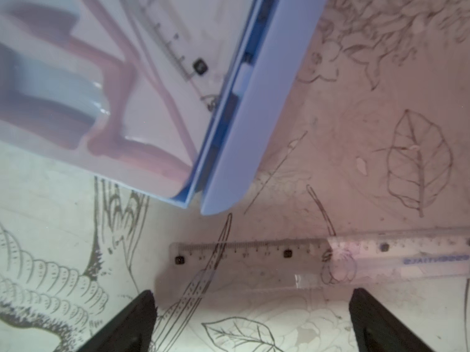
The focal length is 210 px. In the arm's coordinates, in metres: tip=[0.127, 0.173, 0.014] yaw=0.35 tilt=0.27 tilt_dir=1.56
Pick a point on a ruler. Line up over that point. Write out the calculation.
Ruler: pixel (321, 257)
Where the gripper would land: (252, 286)
Gap right in the picture ≈ 0.035 m
Gap up in the picture ≈ 0.013 m
Picture right, in the arm's axes = (cos(yaw), sin(yaw)) = (cos(0.35), sin(0.35)) = (0.939, 0.343)
Picture up, in the arm's axes = (-sin(yaw), cos(yaw)) = (-0.343, 0.939)
Move = gap right × picture right + gap up × picture up = 0.035 × (0.939, 0.343) + 0.013 × (-0.343, 0.939) = (0.028, 0.024) m
New position = tip + move = (0.127, 0.173) + (0.028, 0.024) = (0.155, 0.197) m
Length of the move = √(0.028² + 0.024²) = 0.037 m
Lined up to begin with (within 0.02 m)? 0.037 ≥ 0.02, so no
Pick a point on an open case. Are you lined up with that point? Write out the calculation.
Open case: pixel (241, 106)
Where the gripper would land: (252, 286)
Gap right in the picture ≈ -0.006 m
Gap up in the picture ≈ 0.077 m
Picture right, in the arm's axes = (cos(yaw), sin(yaw)) = (cos(0.35), sin(0.35)) = (0.939, 0.343)
Picture up, in the arm's axes = (-sin(yaw), cos(yaw)) = (-0.343, 0.939)
Move = gap right × picture right + gap up × picture up = -0.006 × (0.939, 0.343) + 0.077 × (-0.343, 0.939) = (-0.032, 0.070) m
New position = tip + move = (0.127, 0.173) + (-0.032, 0.070) = (0.095, 0.243) m
Length of the move = √((-0.032)² + 0.070²) = 0.077 m
Lined up (within 0.02 m)? 0.077 ≥ 0.02, so no
